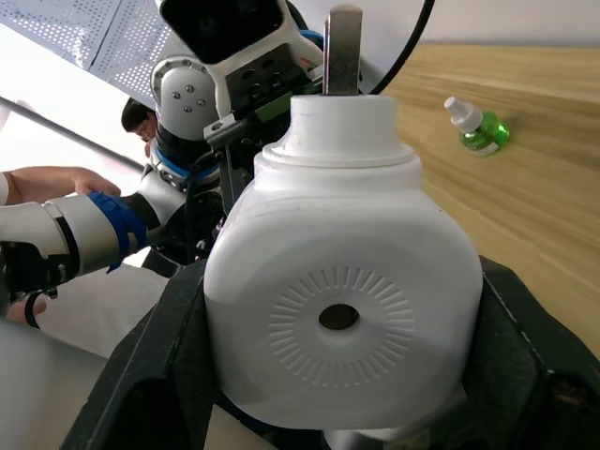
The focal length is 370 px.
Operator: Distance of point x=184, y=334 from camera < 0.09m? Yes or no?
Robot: yes
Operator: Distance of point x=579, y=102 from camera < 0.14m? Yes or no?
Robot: no
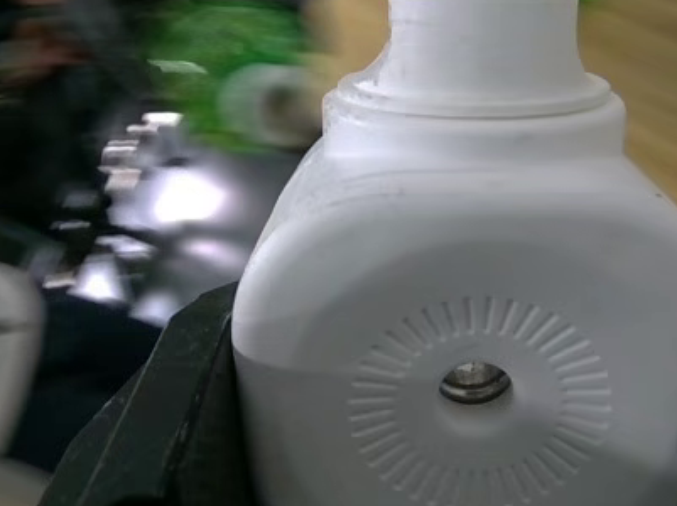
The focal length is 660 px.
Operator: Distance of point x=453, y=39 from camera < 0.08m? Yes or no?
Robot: yes
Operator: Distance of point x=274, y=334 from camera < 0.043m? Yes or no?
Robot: no
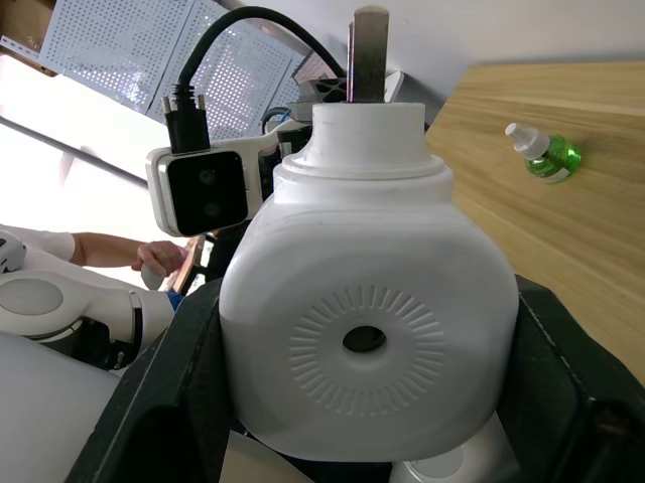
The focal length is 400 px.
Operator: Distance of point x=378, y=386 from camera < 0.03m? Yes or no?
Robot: no
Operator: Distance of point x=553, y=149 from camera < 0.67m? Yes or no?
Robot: yes
